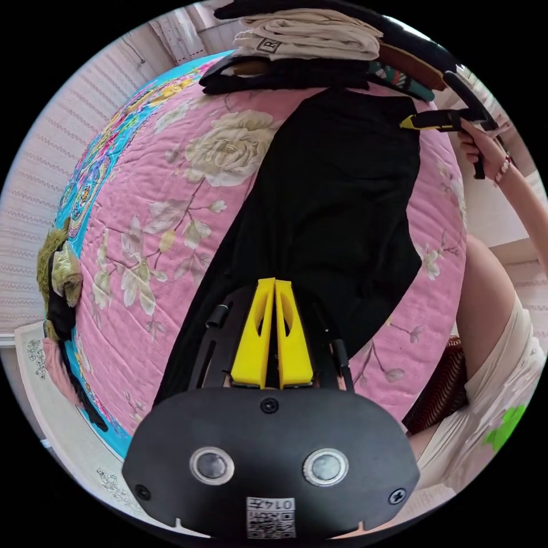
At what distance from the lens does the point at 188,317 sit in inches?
8.35

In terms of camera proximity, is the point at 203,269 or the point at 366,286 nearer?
the point at 366,286

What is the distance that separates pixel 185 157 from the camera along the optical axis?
234 millimetres

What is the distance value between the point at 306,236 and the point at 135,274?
30.4 centimetres

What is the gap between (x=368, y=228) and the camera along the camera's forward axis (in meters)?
0.186

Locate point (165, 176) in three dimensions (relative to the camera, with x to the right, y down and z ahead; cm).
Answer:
(-22.3, -20.7, 23.7)

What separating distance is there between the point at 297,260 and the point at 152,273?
0.240m

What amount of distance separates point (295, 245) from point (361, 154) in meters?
0.191

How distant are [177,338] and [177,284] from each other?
8.4cm

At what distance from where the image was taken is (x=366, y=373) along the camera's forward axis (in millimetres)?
174

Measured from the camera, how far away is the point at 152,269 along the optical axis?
0.227 metres

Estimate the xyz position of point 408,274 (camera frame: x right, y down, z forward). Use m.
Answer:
(0.176, -0.007, 0.174)

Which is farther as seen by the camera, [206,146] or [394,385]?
[206,146]

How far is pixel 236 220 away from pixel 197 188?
0.109 meters

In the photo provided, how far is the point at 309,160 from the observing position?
0.202m

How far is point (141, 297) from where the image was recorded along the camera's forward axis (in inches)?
8.76

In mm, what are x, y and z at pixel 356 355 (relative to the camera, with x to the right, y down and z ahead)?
(101, 97, 178)

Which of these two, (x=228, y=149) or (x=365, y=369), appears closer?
(x=365, y=369)

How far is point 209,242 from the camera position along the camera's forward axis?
0.222 m

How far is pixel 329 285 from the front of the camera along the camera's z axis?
0.188m

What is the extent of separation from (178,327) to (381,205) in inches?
13.70
